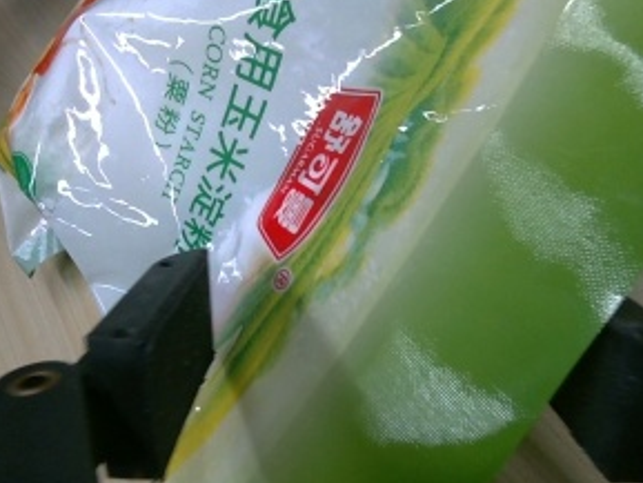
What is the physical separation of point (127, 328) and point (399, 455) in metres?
0.049

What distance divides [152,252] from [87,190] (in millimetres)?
26

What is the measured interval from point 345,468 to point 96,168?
0.101 m

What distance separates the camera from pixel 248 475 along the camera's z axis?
88 millimetres

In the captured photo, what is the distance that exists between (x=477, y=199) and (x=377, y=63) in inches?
1.63

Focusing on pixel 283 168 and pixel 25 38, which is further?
pixel 25 38

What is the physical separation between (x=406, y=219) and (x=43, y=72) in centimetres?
11.8

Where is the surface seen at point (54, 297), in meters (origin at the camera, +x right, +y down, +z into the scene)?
(-0.111, 0.023, 0.199)

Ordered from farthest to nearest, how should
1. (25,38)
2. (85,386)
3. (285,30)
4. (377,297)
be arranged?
(25,38) → (285,30) → (377,297) → (85,386)

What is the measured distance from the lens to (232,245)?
0.117m

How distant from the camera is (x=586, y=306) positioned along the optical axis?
7.4 cm

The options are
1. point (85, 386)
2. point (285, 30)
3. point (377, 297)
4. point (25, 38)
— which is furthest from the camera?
point (25, 38)

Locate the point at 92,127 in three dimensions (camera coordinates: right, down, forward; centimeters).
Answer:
(-6.3, -3.1, 13.3)

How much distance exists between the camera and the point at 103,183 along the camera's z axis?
0.431ft

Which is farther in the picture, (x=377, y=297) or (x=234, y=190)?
(x=234, y=190)

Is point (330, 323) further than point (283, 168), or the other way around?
point (283, 168)

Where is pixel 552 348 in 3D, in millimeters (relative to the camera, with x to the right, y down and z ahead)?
(36, 17, 76)

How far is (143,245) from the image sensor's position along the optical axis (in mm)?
130

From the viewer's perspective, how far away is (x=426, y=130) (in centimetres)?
9.0

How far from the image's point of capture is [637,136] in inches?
2.96

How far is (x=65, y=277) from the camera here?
199mm

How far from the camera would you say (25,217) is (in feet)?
0.571

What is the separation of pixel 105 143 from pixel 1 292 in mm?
128
